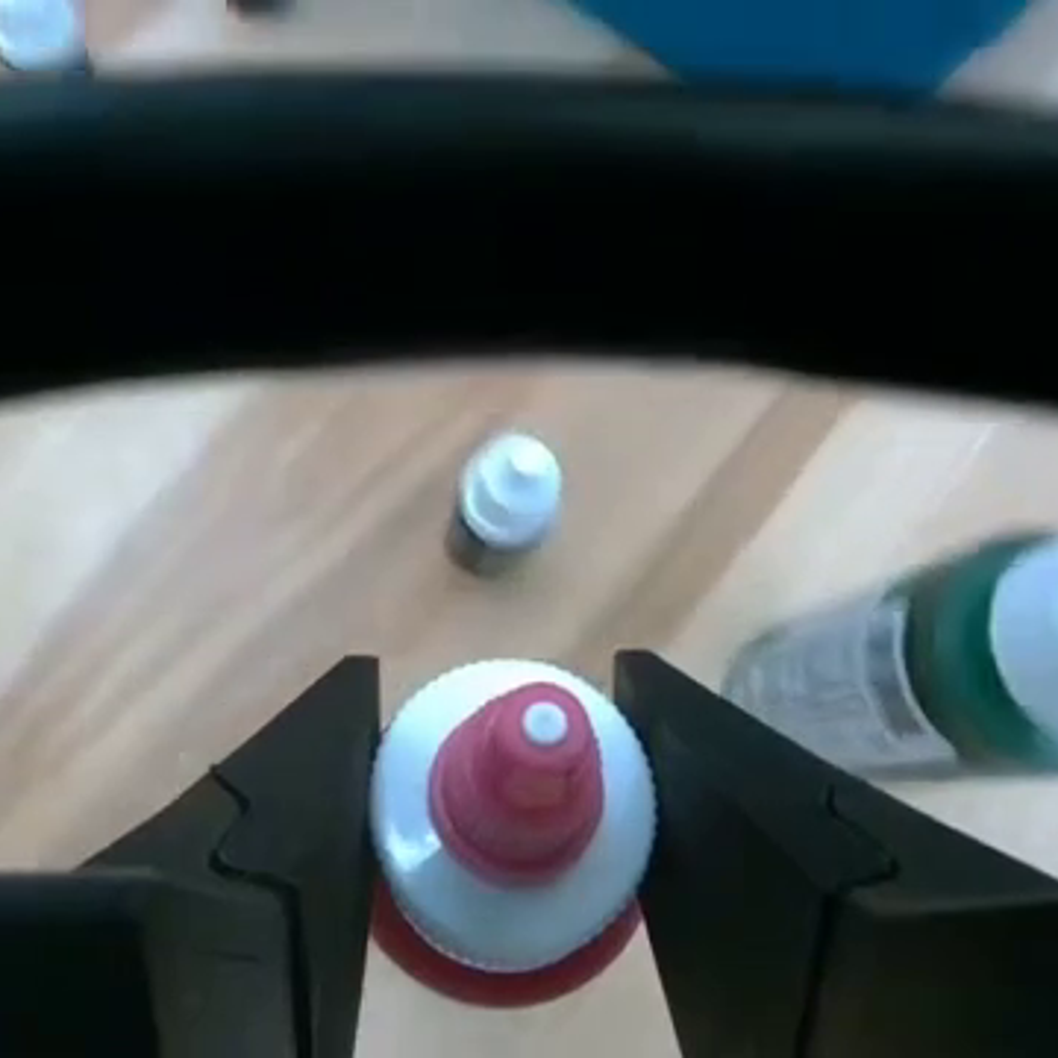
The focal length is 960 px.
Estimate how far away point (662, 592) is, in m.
0.210
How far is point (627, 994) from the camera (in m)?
0.190
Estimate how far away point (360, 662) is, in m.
0.104
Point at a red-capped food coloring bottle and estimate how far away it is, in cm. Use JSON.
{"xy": [515, 794], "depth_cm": 7.7}
